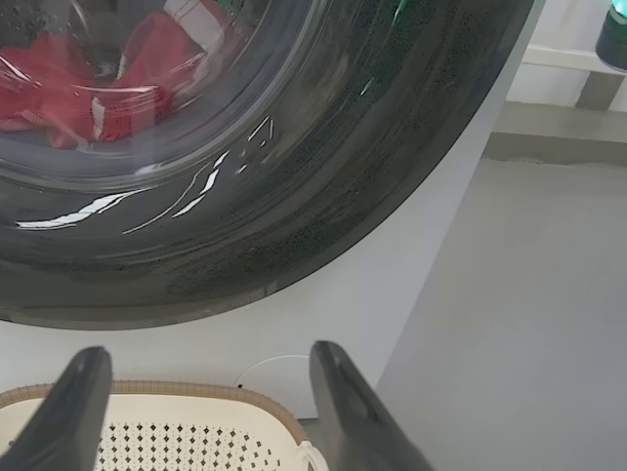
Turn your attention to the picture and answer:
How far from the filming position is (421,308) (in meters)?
0.837

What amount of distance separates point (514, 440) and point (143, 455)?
0.467m

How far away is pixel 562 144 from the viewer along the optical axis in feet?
4.812

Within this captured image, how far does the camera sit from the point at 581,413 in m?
0.717

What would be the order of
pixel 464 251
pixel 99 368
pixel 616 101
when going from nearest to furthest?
pixel 99 368 < pixel 464 251 < pixel 616 101

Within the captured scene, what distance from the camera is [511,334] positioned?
0.833 meters

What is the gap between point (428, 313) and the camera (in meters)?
0.833

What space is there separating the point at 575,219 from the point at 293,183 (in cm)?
107.3

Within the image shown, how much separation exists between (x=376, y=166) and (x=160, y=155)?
0.153 metres

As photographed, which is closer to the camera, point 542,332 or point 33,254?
point 33,254

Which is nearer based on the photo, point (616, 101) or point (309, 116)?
point (309, 116)

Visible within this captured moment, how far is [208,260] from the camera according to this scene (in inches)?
13.73

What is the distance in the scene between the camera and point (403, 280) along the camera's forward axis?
470 mm

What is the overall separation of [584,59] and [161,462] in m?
1.491

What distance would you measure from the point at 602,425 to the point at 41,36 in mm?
798

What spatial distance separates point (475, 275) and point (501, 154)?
0.588 m

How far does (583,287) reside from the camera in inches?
39.07

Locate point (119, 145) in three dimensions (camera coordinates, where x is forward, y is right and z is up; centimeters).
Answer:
(37.7, -14.9, 7.0)

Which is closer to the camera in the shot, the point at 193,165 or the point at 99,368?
the point at 99,368

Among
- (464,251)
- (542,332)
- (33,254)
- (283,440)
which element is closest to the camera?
(33,254)

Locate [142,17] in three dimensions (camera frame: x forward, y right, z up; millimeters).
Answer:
(404, -136, 173)

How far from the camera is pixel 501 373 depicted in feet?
2.460

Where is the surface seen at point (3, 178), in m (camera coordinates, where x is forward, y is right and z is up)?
(0.330, -0.218, 0.043)
